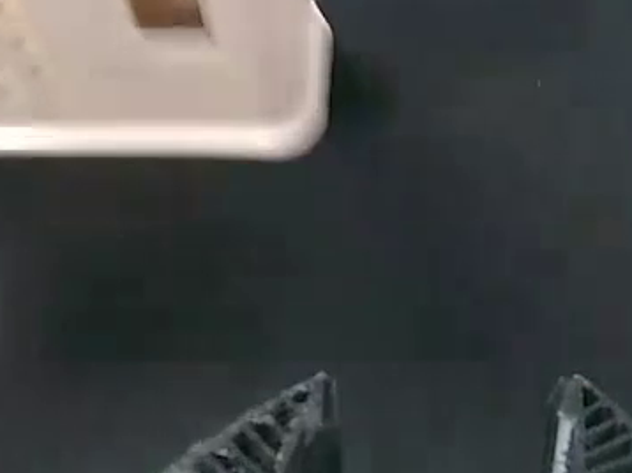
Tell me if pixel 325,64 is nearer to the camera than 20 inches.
Yep.
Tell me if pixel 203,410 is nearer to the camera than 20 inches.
Yep.
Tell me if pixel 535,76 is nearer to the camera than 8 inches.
Nope.
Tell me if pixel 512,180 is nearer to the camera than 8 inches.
Nope.
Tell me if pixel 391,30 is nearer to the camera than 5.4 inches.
Nope.
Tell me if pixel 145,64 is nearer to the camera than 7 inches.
Nope.
